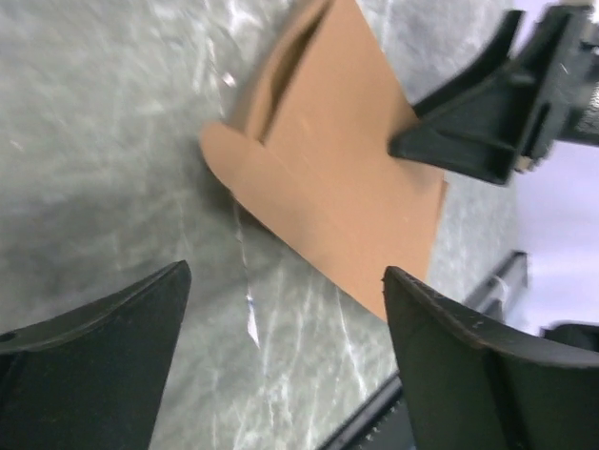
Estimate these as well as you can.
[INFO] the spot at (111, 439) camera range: 9 cm
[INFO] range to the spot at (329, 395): 28 cm
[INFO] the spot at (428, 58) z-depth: 37 cm
